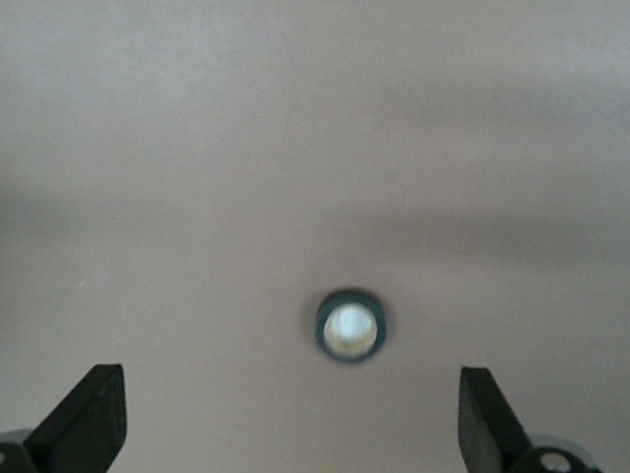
How far are the pincers' tips from the small black tape roll seen at (350,325), in centimetres?
Answer:
around 25.2 centimeters
